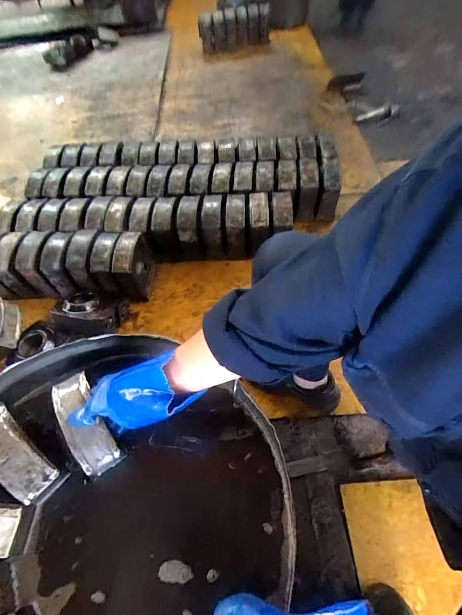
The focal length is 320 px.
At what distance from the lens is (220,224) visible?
960 mm

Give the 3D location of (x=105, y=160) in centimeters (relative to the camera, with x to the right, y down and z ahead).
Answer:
(-46.1, -53.9, 117.0)

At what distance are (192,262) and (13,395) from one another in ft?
2.148

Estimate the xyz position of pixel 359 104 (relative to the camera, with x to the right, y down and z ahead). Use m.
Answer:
(0.554, -0.880, 1.410)

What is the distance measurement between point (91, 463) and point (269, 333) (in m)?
0.350

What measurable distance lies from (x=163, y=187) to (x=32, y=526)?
3.065 feet

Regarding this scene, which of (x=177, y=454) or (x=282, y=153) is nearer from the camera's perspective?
(x=177, y=454)

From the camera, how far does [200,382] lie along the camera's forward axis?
16.47 inches

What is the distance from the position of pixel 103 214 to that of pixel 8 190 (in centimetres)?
72.2

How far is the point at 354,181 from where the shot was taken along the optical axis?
1.209 metres

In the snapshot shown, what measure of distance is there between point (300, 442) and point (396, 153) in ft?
4.269

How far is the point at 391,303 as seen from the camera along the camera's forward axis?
240mm

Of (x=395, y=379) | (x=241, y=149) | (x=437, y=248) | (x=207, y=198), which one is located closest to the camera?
(x=437, y=248)

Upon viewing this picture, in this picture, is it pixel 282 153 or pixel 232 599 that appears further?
pixel 282 153

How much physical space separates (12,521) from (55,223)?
32.34 inches

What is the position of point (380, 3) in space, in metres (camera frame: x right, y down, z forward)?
(0.831, -1.697, 1.821)

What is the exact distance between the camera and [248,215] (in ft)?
3.194

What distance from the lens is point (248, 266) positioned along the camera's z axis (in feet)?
3.466

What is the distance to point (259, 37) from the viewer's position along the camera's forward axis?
1.597 meters

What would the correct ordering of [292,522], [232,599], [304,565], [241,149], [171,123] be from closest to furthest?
1. [232,599]
2. [292,522]
3. [304,565]
4. [241,149]
5. [171,123]

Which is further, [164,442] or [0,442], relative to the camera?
[164,442]

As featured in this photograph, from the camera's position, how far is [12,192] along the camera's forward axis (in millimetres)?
1382

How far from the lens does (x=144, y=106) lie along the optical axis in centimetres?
155.9
